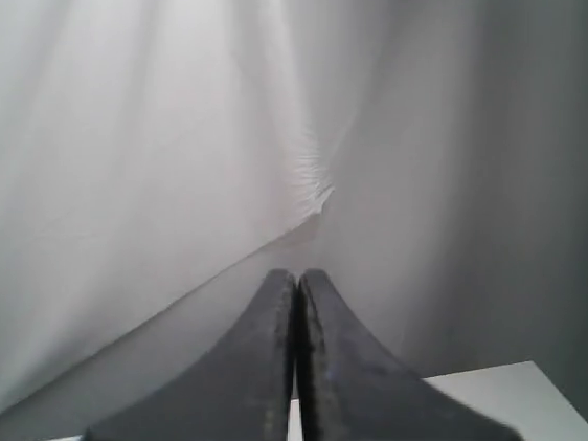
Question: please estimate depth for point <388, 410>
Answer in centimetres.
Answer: 6.2 cm.

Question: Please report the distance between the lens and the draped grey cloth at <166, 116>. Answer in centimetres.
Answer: 81.2 cm.

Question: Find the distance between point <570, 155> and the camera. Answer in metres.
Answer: 0.819 m.

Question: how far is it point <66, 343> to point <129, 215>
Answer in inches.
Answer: 10.4 in.

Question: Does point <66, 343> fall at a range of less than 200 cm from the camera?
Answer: Yes.

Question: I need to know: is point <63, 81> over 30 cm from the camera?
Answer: Yes.

